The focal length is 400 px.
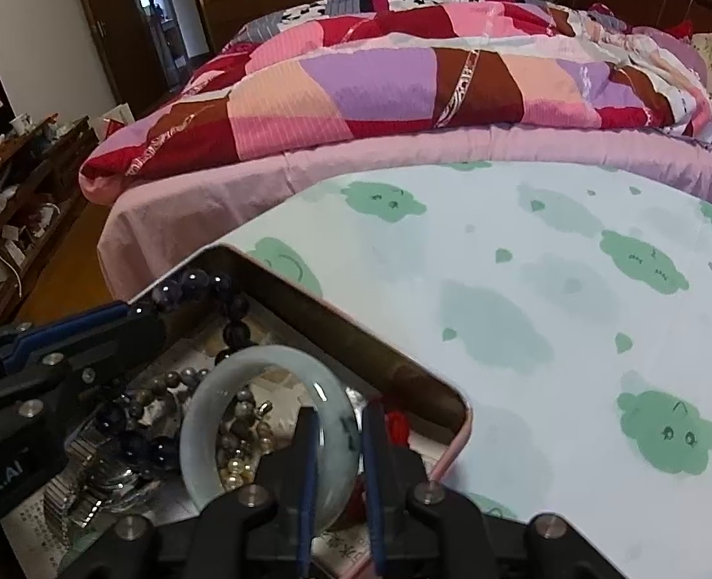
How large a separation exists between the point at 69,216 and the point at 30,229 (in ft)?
0.82

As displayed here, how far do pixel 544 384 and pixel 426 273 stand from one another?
0.303ft

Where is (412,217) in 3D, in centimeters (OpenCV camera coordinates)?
(3.8, -4.8, 26.1)

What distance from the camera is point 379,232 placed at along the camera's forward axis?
0.25m

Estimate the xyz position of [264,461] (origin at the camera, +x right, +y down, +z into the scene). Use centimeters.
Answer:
(-2.2, 4.2, 9.0)

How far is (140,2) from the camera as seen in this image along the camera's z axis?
105.16 inches

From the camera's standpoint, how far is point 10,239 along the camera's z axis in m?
1.20

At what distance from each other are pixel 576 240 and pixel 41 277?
1842 millimetres

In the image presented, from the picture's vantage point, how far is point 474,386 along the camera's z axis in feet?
0.58

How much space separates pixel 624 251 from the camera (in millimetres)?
222

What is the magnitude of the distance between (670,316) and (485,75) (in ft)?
2.17

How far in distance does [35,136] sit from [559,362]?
7.116ft

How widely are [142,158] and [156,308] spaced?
681mm

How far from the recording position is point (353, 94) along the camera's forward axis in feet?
2.17

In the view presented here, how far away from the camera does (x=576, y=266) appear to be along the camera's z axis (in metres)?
0.22

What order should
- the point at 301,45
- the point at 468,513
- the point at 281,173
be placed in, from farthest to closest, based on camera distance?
the point at 301,45 > the point at 281,173 > the point at 468,513

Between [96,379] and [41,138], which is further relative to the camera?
[41,138]

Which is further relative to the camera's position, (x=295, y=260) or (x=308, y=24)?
(x=308, y=24)

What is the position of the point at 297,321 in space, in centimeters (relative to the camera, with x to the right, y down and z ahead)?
(-2.8, 1.5, 18.9)

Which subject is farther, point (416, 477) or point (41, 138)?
point (41, 138)

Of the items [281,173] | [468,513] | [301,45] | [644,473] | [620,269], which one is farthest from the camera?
[301,45]

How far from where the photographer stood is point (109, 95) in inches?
96.98

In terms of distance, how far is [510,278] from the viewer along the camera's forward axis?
220 millimetres
